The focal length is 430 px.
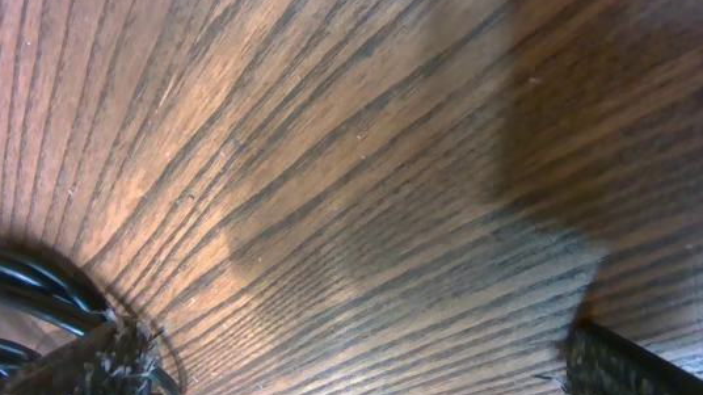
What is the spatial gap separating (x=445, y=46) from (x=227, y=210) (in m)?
0.07

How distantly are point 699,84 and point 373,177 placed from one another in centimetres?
6.2

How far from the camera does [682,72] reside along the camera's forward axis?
2.59 inches

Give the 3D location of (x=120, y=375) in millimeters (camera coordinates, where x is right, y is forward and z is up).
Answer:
(-45, 84, -34)

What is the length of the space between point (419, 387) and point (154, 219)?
0.10m

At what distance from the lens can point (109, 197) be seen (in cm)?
14.1

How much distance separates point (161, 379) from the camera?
0.595 ft

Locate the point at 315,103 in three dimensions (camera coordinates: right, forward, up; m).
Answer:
(-0.008, 0.094, 0.021)

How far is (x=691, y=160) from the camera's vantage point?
0.07m

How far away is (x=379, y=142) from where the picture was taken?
93 millimetres

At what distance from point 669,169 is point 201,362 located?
0.537 feet

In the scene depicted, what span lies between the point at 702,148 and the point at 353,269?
7.8 centimetres

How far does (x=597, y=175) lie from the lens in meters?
0.08

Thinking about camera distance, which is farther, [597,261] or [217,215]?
[217,215]

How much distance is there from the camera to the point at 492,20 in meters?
0.07

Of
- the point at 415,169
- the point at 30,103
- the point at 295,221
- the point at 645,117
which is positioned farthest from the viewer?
the point at 30,103

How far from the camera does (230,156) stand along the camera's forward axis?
11.2cm

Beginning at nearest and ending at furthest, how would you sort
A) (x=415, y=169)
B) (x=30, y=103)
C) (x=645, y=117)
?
(x=645, y=117) < (x=415, y=169) < (x=30, y=103)

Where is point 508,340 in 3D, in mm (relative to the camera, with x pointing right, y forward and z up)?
(39, 105, -35)

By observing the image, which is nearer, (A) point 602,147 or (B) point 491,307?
(A) point 602,147

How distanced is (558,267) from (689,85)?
42mm

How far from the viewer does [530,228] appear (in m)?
0.09

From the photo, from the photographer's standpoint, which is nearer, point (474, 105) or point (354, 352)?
point (474, 105)
